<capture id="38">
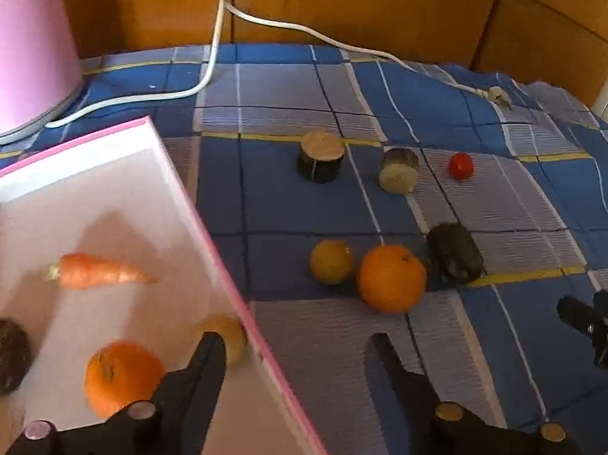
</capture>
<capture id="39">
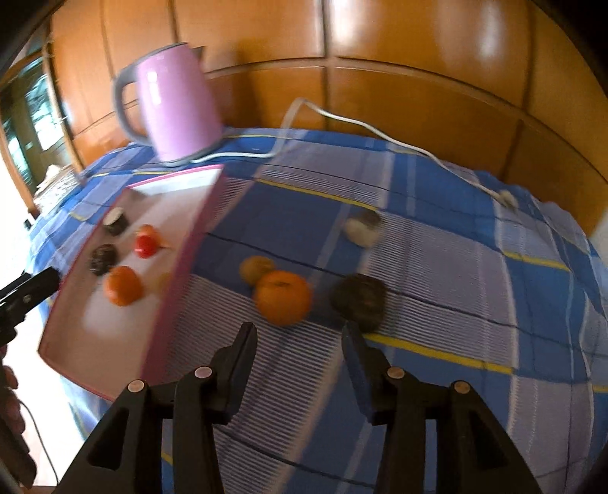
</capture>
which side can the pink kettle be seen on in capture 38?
Left.
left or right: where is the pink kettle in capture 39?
Left.
